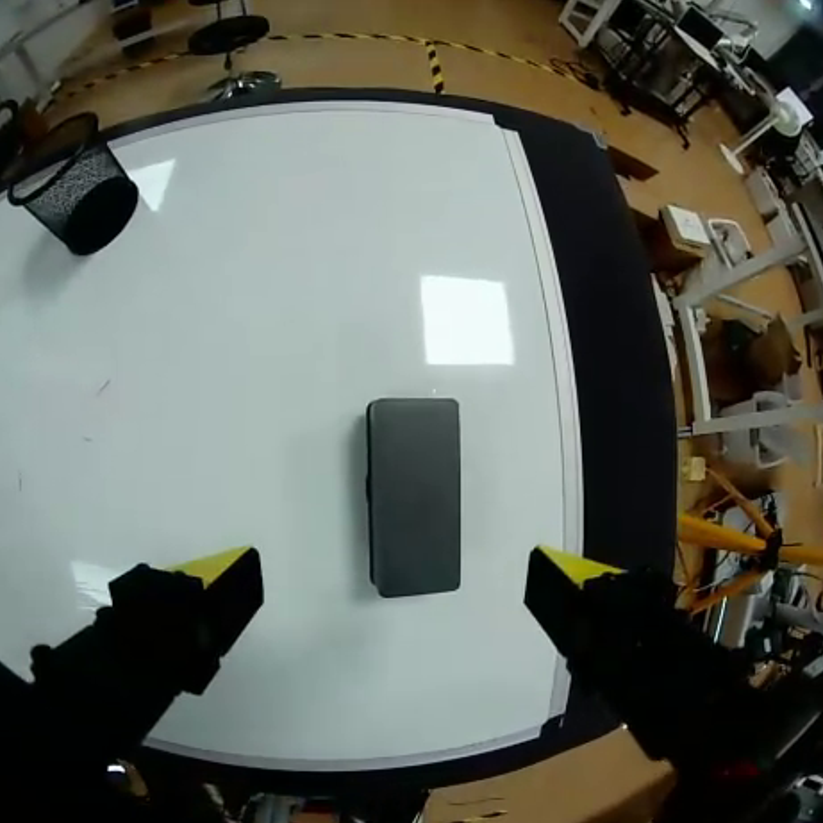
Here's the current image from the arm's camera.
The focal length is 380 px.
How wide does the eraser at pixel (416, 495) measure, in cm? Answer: 4.8 cm
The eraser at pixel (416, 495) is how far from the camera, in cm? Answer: 19.0 cm
